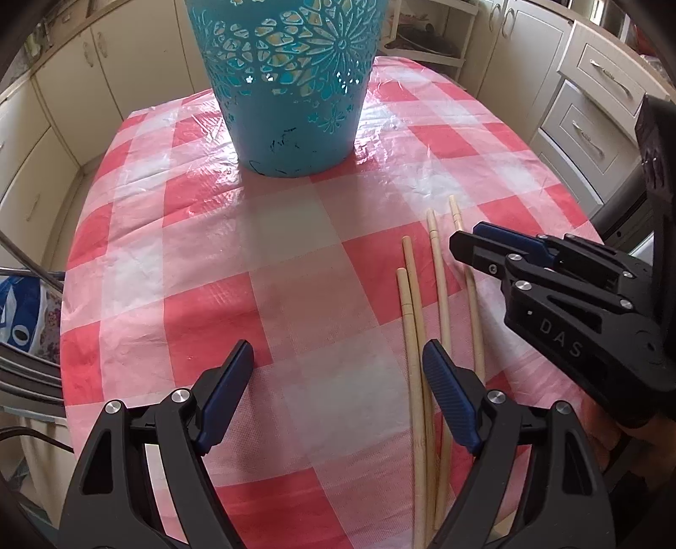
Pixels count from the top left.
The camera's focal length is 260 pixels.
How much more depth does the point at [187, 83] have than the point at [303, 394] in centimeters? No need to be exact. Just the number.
61
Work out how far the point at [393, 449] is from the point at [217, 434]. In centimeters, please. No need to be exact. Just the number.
8
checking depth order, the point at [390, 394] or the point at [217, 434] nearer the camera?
point at [217, 434]
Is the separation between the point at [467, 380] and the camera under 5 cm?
No.
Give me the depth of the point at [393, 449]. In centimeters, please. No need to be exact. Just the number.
10
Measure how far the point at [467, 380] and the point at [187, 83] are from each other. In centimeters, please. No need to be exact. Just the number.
125
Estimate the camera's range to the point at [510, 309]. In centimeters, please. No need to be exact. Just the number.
8
